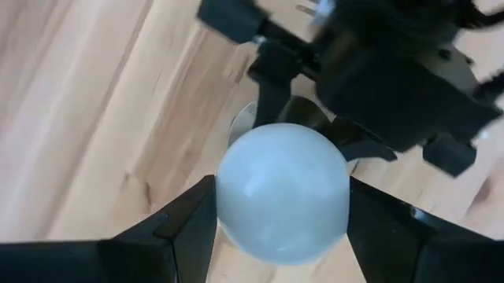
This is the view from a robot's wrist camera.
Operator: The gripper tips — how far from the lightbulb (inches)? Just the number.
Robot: 0.9
